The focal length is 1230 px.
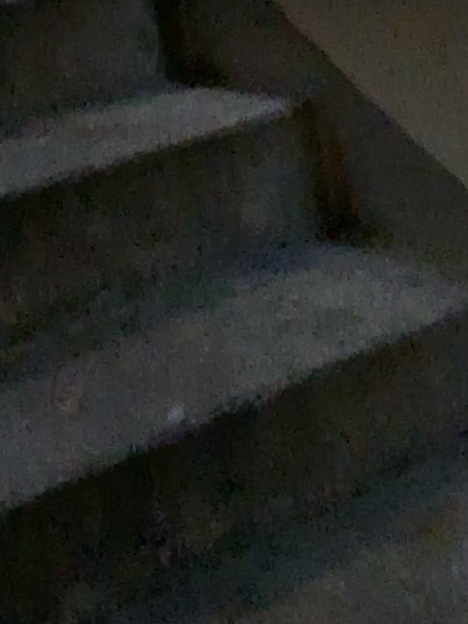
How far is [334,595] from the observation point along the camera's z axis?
1194 mm

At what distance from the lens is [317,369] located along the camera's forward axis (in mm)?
1281

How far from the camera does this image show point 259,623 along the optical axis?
117cm

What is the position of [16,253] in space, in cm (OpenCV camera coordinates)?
(-25, -7, 141)

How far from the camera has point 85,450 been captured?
3.83ft

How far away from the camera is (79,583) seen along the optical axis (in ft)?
3.86

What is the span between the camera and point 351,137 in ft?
5.23

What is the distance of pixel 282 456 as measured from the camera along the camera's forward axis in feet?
4.19

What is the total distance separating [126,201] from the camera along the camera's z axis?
1.48 metres

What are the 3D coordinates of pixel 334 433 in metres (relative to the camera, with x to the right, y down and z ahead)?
(0.11, 0.13, 1.31)

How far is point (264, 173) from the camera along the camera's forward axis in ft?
5.20
